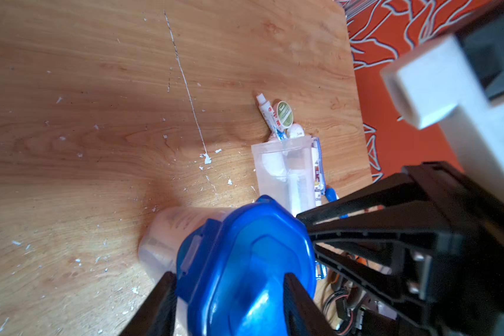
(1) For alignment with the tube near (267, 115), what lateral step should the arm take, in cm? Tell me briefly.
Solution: Approximately 5.4 cm right.
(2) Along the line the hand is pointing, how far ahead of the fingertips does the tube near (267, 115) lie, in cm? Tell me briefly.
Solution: 25.3 cm along the approach axis.
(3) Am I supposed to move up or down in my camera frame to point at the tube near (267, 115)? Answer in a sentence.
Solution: Shift up.
